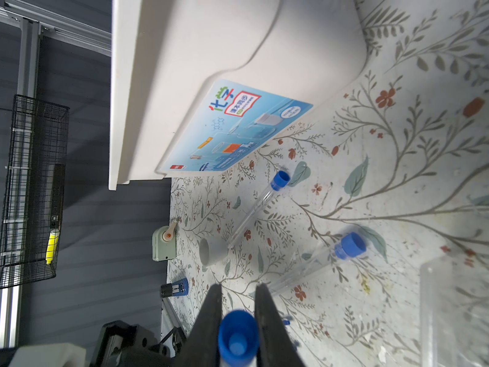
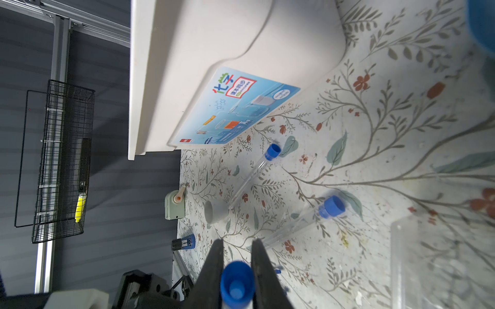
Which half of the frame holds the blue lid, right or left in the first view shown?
right
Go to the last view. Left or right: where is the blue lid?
right
